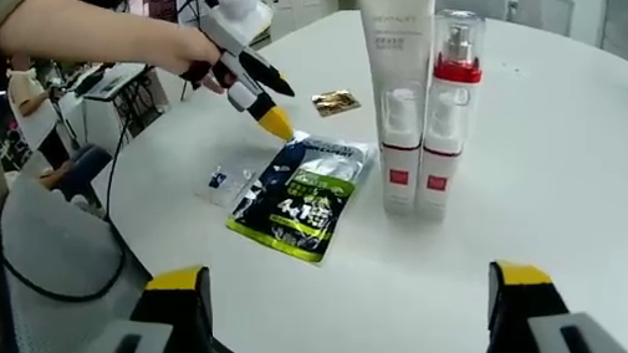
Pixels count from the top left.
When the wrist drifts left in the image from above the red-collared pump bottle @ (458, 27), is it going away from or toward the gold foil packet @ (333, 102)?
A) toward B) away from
A) toward

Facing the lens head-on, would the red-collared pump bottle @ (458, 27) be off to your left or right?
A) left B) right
A) left

